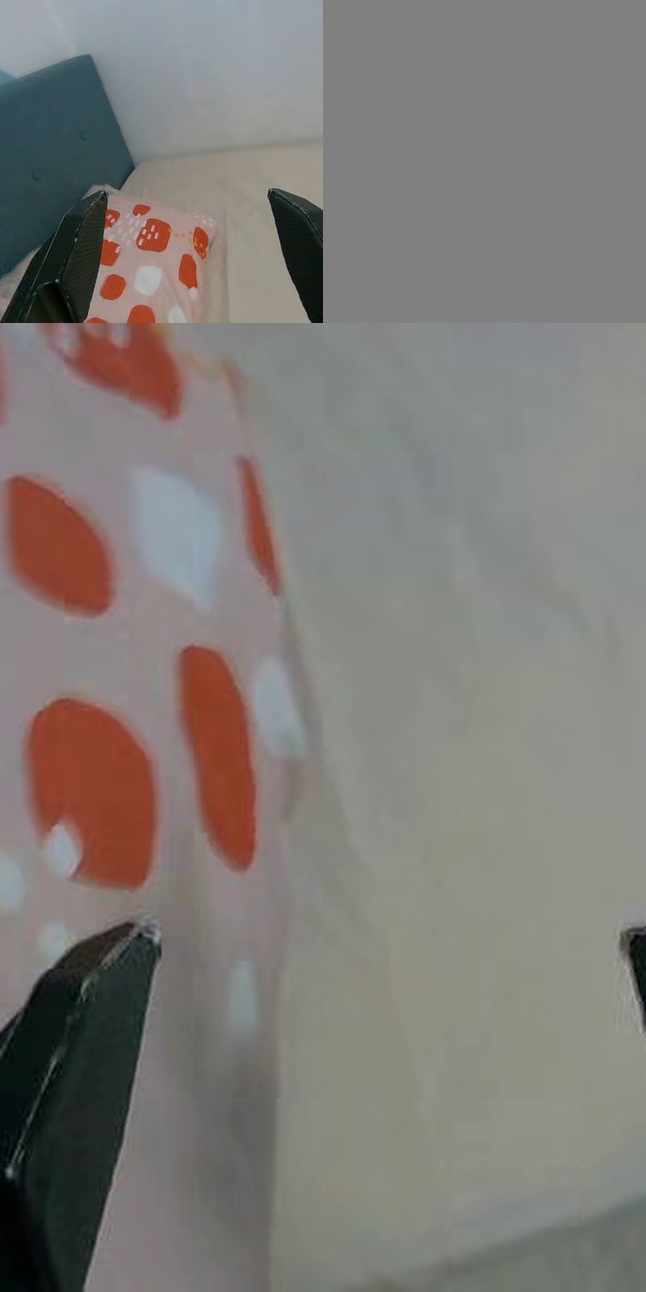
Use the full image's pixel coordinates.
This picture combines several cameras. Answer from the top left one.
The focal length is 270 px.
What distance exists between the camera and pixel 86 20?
33.17 inches

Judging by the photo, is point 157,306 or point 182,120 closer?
point 157,306

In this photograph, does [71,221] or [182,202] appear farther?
[182,202]

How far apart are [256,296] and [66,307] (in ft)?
1.726

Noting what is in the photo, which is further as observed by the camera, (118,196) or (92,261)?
(118,196)

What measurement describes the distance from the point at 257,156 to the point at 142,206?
0.458 meters

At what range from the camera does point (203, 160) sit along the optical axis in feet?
3.143

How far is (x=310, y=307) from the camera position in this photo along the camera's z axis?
0.264ft

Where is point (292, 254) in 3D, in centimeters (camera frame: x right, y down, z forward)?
(4.4, 3.1, 9.1)

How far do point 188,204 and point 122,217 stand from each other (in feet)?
0.855

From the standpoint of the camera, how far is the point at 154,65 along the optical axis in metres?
0.860

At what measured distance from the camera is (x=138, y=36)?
2.723 feet

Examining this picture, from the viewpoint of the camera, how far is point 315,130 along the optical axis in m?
0.826

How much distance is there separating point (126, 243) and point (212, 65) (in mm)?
578

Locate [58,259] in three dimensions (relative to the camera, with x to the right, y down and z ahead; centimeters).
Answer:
(-2.6, 2.5, 7.0)

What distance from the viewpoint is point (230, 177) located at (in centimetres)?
86.4

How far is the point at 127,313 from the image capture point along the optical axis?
41.2 centimetres
